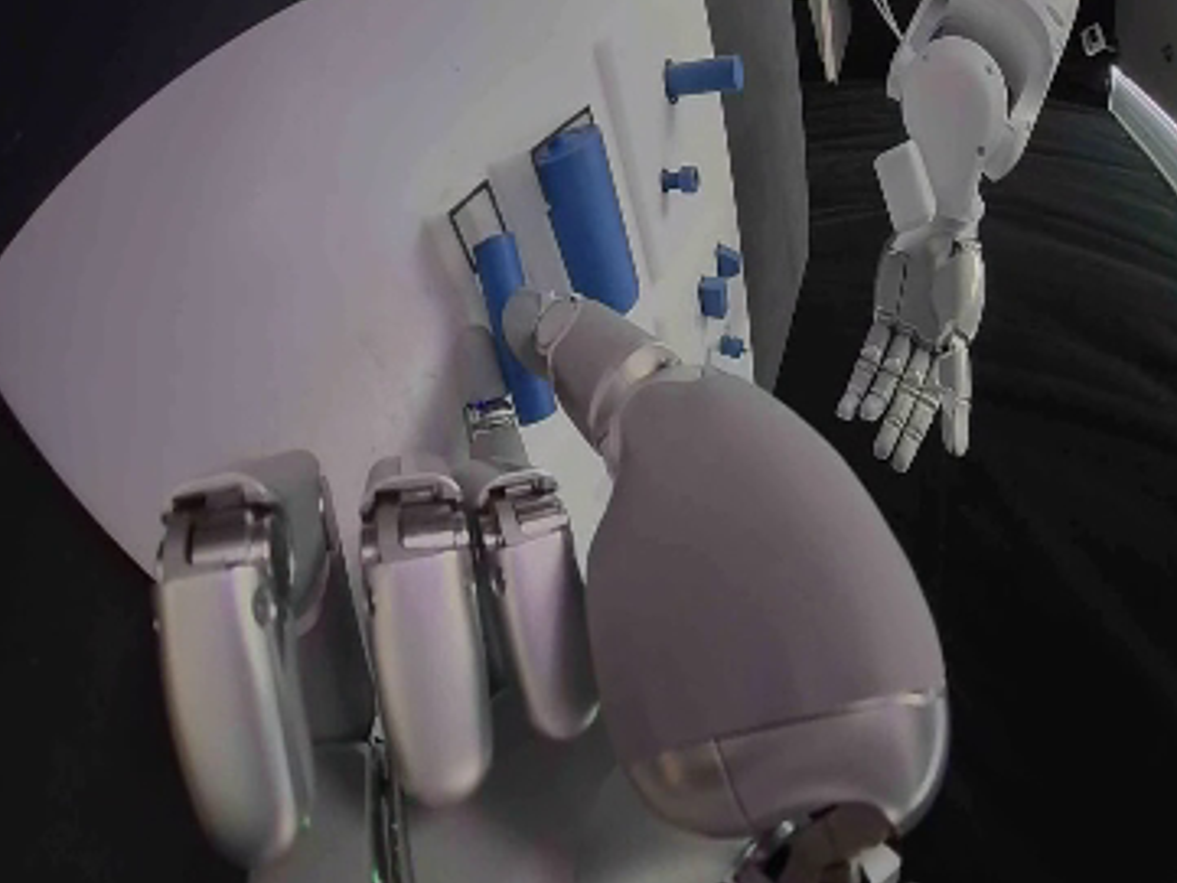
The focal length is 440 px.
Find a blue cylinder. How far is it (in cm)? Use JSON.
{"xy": [575, 167], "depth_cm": 14.6}
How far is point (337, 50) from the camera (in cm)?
9.6
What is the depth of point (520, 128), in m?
0.156
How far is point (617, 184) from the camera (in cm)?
20.8
